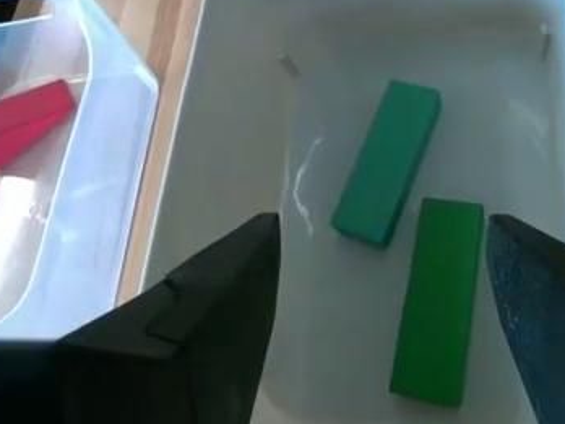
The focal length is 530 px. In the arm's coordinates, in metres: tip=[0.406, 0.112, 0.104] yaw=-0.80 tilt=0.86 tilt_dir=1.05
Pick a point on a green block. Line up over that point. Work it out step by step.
Green block: pixel (429, 364)
Spot straight below the gripper: (456, 318)
Offset right in the image ≈ -0.012 m
Offset up in the image ≈ -0.016 m
Image right, in the arm's axes = (cos(yaw), sin(yaw)) = (cos(-0.80), sin(-0.80)) = (0.697, -0.717)
Image up, in the arm's axes = (-sin(yaw), cos(yaw)) = (0.717, 0.697)
Move = offset right · image right + offset up · image up = -0.012 · (0.697, -0.717) + (-0.016) · (0.717, 0.697) = (-0.020, -0.003) m
New position = tip + move = (0.406, 0.112) + (-0.020, -0.003) = (0.386, 0.109) m
Distance to move = √((-0.020)² + (-0.003)²) = 0.02022 m
Lined up before the move (within 0.02 m)? 0.02022 ≥ 0.02, so no
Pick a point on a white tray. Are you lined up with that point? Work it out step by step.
White tray: pixel (450, 23)
Spot straight below the gripper: (456, 318)
Offset right in the image ≈ 0.011 m
Offset up in the image ≈ 0.137 m
Image right, in the arm's axes = (cos(yaw), sin(yaw)) = (cos(-0.80), sin(-0.80)) = (0.697, -0.717)
Image up, in the arm's axes = (-sin(yaw), cos(yaw)) = (0.717, 0.697)
Move = offset right · image right + offset up · image up = 0.011 · (0.697, -0.717) + 0.137 · (0.717, 0.697) = (0.106, 0.088) m
New position = tip + move = (0.406, 0.112) + (0.106, 0.088) = (0.512, 0.200) m
Distance to move = √(0.106² + 0.088²) = 0.138 m
Lined up (within 0.02 m)? 0.138 ≥ 0.02, so no
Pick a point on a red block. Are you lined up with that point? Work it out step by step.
Red block: pixel (7, 125)
Spot straight below the gripper: (456, 318)
Offset right in the image ≈ -0.246 m
Offset up in the image ≈ 0.118 m
Image right, in the arm's axes = (cos(yaw), sin(yaw)) = (cos(-0.80), sin(-0.80)) = (0.697, -0.717)
Image up, in the arm's axes = (-sin(yaw), cos(yaw)) = (0.717, 0.697)
Move = offset right · image right + offset up · image up = -0.246 · (0.697, -0.717) + 0.118 · (0.717, 0.697) = (-0.087, 0.259) m
New position = tip + move = (0.406, 0.112) + (-0.087, 0.259) = (0.319, 0.371) m
Distance to move = √((-0.087)² + 0.259²) = 0.273 m
Lined up (within 0.02 m)? 0.273 ≥ 0.02, so no
